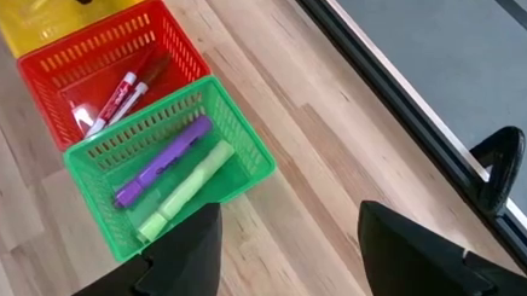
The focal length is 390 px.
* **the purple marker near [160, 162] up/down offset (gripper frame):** Down: 87mm.
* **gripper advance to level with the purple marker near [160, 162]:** 250mm.
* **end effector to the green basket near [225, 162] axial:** 267mm.
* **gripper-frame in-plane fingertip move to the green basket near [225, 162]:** Left: 42mm, down: 94mm.
